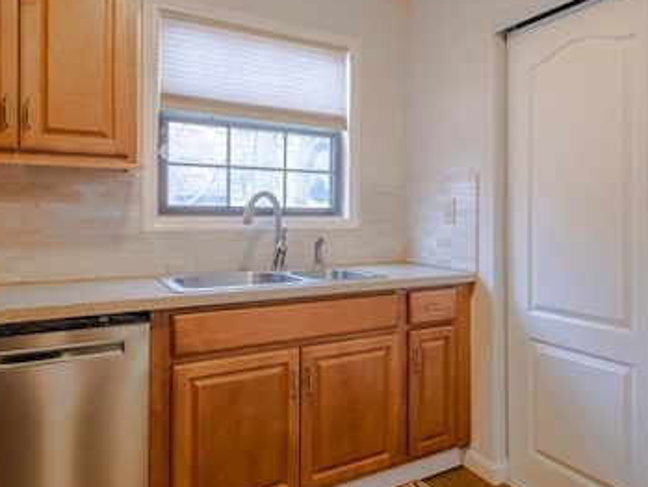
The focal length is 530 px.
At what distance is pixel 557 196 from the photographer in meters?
1.99

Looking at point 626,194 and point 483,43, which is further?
point 483,43

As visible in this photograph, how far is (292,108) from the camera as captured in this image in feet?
9.02

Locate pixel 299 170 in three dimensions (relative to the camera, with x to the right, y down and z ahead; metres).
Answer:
(-0.11, -0.39, 2.85)

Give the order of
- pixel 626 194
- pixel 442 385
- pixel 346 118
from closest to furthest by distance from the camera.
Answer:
pixel 626 194
pixel 442 385
pixel 346 118

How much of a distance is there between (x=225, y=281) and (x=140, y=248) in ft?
1.25

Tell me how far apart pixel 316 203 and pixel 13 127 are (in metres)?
1.36

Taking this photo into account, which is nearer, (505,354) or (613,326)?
(613,326)

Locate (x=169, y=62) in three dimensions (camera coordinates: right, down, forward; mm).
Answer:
(-670, -824, 2518)

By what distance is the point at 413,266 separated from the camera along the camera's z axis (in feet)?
9.15

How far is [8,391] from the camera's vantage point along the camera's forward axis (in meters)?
1.72

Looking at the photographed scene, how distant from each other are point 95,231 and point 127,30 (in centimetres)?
82

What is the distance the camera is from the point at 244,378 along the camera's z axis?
201 centimetres

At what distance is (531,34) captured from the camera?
2093 millimetres

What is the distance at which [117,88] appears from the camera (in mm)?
2085

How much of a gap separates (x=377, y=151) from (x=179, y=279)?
1232mm

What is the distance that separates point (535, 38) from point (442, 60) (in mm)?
615

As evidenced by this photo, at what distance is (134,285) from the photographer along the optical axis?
220 centimetres

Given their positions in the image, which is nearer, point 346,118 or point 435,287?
point 435,287

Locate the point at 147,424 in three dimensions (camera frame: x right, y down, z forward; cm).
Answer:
(-55, 59, 189)

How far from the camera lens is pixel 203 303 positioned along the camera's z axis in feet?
6.33

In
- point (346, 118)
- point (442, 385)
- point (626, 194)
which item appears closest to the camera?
point (626, 194)

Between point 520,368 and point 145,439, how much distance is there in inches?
58.2
